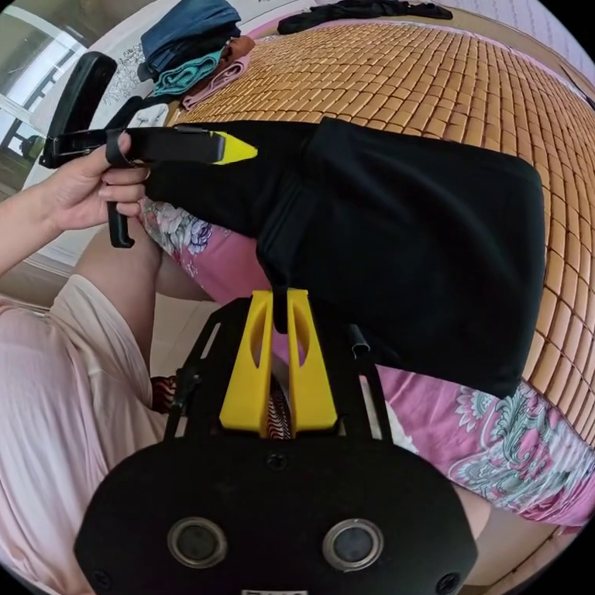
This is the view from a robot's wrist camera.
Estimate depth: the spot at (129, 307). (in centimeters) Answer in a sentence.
It's 32.1 centimetres away.
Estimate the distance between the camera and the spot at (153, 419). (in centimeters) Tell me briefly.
About 20.8 centimetres from the camera.
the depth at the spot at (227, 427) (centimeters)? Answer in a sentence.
I'd estimate 5.7 centimetres.
